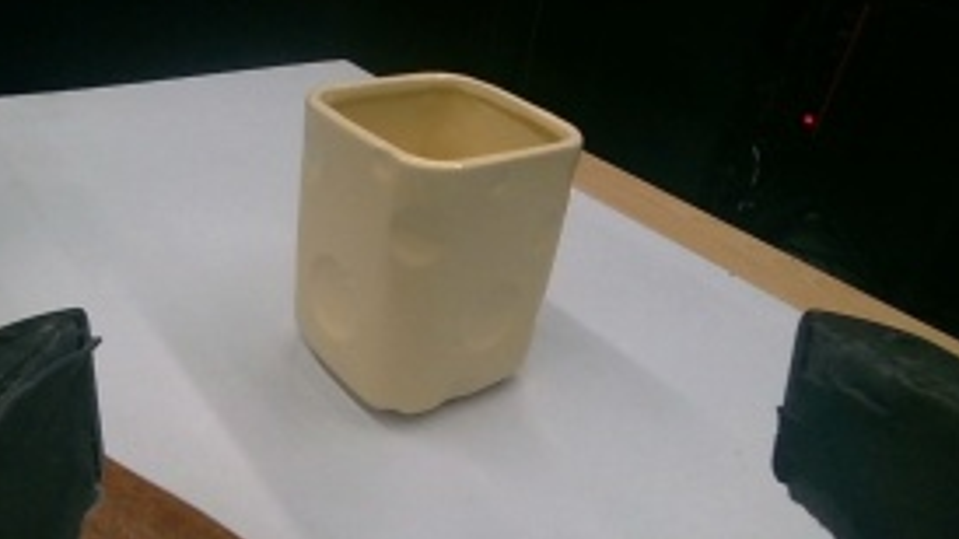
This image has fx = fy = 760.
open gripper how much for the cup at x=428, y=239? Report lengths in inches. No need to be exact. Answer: 4
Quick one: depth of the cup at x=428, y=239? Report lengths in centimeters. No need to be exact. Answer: 25
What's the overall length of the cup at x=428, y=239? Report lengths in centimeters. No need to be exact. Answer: 14
